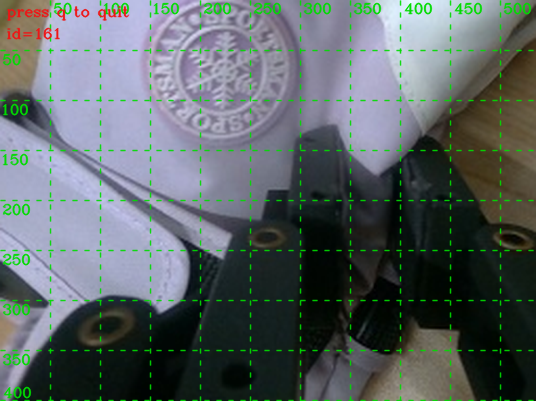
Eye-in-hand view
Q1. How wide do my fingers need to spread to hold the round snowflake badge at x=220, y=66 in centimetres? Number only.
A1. 2.8

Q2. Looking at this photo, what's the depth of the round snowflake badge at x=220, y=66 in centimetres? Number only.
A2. 9.2

